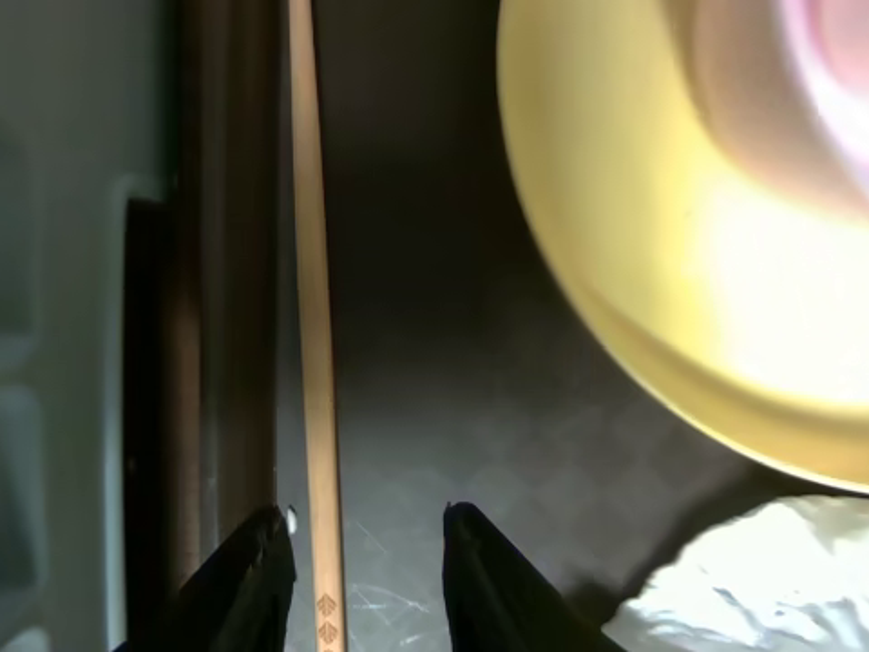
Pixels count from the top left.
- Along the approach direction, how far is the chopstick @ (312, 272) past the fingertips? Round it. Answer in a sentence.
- The approach-axis offset between the TCP and the chopstick @ (312, 272) is 6 centimetres.
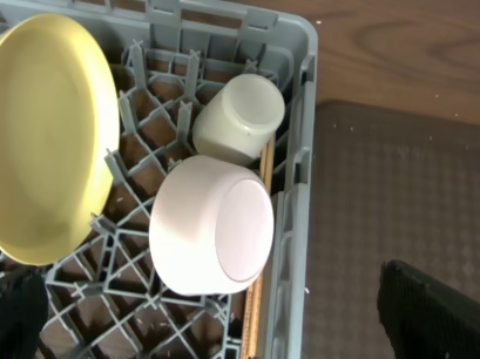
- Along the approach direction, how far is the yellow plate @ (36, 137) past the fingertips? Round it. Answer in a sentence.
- The approach-axis offset between the TCP and the yellow plate @ (36, 137) is 19 centimetres.
